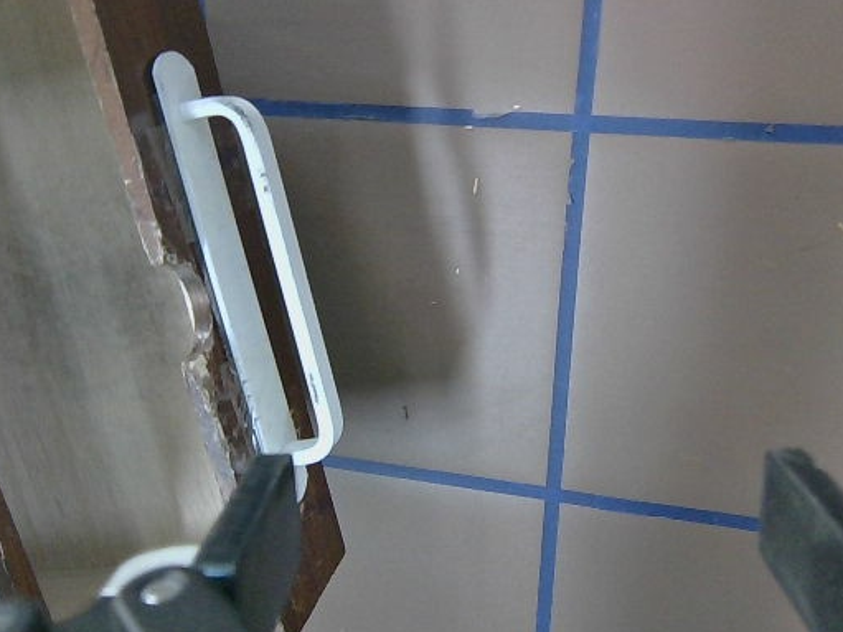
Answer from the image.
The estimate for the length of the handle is 0.16m.
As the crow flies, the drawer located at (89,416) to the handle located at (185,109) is 0.19m.
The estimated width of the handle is 0.04m.
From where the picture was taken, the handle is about 0.32m away.
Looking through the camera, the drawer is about 0.41m away.
